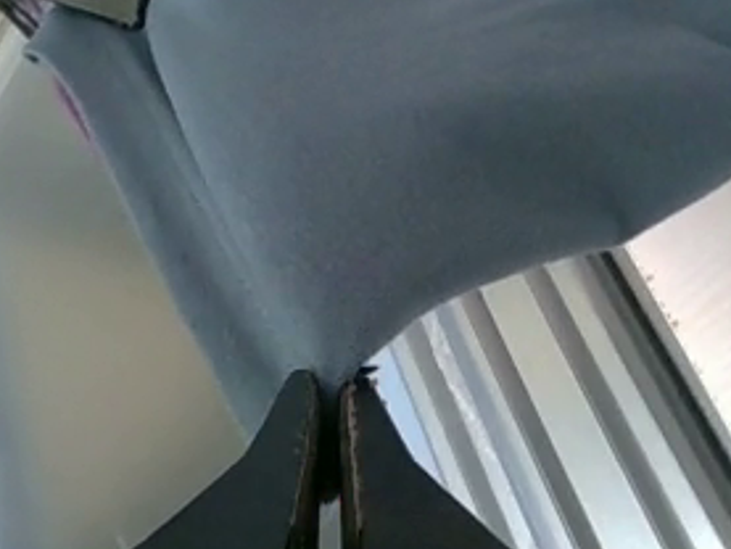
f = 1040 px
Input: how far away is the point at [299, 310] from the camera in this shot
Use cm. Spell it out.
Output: eighteen centimetres
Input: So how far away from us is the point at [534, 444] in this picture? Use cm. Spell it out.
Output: thirty-seven centimetres
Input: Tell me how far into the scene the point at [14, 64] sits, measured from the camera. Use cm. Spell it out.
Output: eighty-two centimetres
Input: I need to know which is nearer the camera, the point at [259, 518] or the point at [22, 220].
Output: the point at [259, 518]
